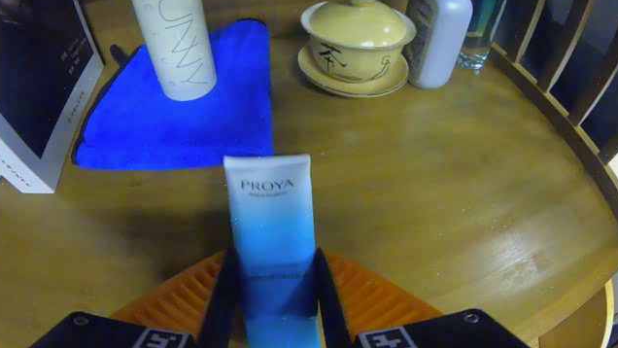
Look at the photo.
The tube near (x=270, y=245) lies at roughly 4.9 inches from the camera.
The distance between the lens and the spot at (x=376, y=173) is 7.8 inches.
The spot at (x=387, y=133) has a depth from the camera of 8.6 inches.
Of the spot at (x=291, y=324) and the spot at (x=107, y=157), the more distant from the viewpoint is the spot at (x=107, y=157).
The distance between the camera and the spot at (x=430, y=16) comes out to 7.5 inches.
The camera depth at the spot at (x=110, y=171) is 7.1 inches.
